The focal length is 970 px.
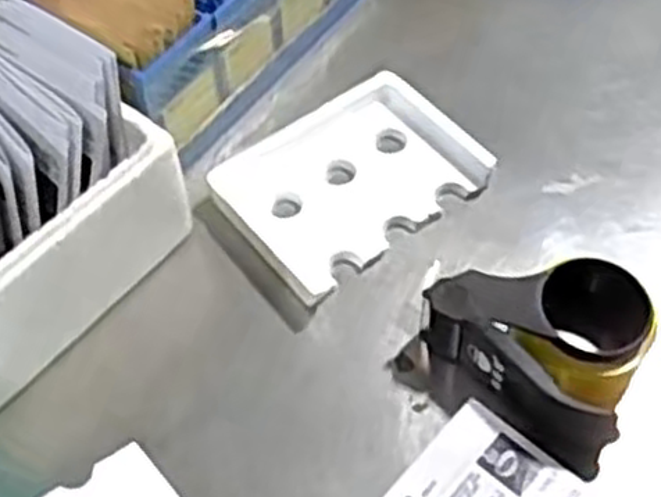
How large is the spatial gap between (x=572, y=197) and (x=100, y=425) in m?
0.413

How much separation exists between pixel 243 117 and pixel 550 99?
0.907 ft

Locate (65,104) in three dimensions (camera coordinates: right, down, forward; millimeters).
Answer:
(-178, -97, 648)

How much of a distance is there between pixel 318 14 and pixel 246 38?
125 mm

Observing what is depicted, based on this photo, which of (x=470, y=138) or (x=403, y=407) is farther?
(x=470, y=138)

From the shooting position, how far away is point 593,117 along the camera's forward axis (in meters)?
0.857

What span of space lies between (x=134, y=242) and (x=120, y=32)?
159 millimetres

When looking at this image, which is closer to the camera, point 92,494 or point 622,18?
point 92,494

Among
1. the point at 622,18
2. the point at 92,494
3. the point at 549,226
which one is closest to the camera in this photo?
the point at 92,494

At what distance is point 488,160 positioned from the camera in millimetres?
791

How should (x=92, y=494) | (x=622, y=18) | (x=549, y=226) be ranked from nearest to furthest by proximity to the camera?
(x=92, y=494), (x=549, y=226), (x=622, y=18)

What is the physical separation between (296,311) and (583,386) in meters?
0.219

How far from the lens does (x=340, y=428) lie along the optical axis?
0.691 m

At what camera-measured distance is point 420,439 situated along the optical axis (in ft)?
2.238

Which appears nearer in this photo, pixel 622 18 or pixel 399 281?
pixel 399 281

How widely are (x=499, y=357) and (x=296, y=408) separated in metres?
0.149

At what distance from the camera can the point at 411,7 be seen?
34.97 inches

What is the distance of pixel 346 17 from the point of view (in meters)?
0.942

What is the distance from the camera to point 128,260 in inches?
28.38

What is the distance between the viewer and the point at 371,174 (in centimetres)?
81.5

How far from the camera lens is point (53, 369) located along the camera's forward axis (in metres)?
0.729

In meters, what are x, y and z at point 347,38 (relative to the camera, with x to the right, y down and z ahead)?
(0.016, -0.191, 0.875)

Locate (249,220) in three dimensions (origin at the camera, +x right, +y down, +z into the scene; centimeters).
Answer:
(-6.5, -2.3, 77.2)
